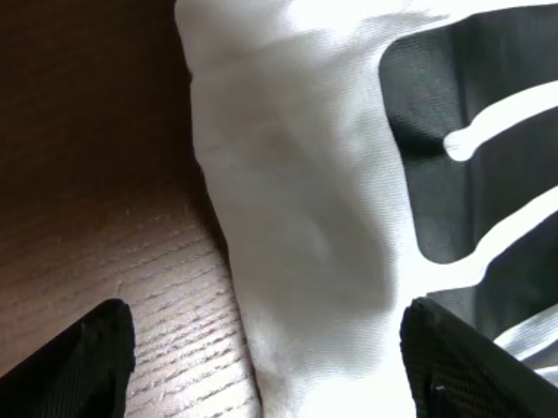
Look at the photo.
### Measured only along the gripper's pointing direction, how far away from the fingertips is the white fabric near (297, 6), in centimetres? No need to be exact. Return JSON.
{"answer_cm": 3}

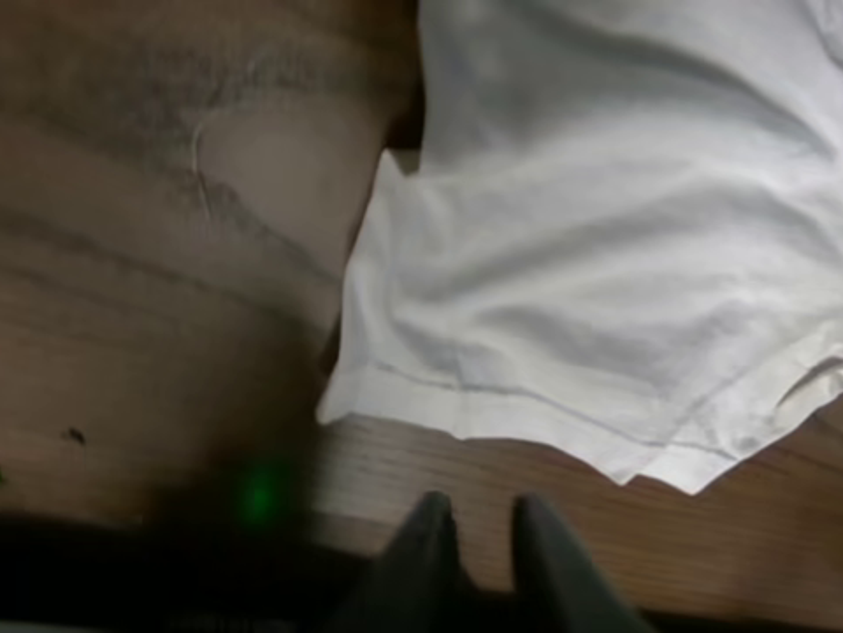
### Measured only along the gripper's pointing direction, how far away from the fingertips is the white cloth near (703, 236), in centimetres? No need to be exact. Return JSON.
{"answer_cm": 10}

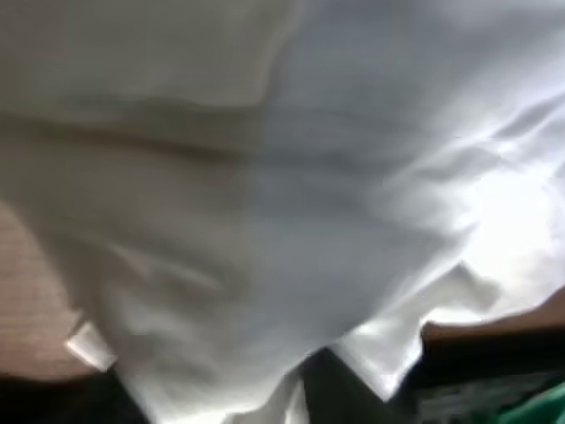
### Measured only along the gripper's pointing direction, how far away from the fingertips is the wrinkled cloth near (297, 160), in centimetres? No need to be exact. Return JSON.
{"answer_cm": 1}

